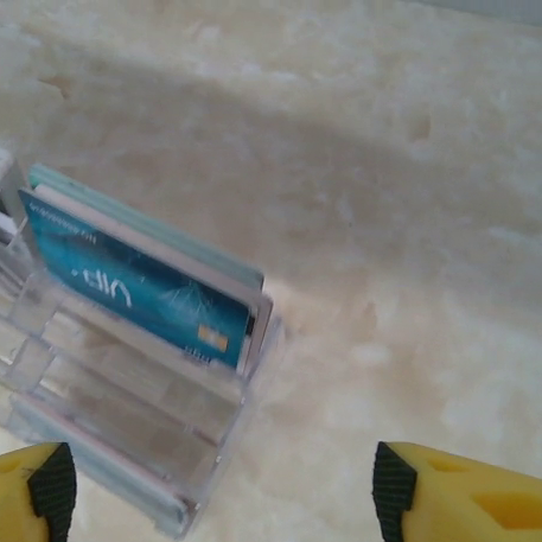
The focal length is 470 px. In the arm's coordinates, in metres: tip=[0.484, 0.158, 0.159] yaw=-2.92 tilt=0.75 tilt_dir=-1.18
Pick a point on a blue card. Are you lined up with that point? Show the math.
Blue card: at (139, 291)
Spot straight below the gripper: (267, 443)
Gap right in the picture ≈ -0.036 m
Gap up in the picture ≈ 0.051 m
Picture right, in the arm's axes = (cos(yaw), sin(yaw)) = (cos(-2.92), sin(-2.92)) = (-0.976, -0.220)
Picture up, in the arm's axes = (-sin(yaw), cos(yaw)) = (0.220, -0.976)
Move = gap right × picture right + gap up × picture up = -0.036 × (-0.976, -0.220) + 0.051 × (0.220, -0.976) = (0.046, -0.042) m
New position = tip + move = (0.484, 0.158) + (0.046, -0.042) = (0.530, 0.116) m
Distance to move = √(0.046² + (-0.042)²) = 0.062 m
Lined up (within 0.02 m)? 0.062 ≥ 0.02, so no
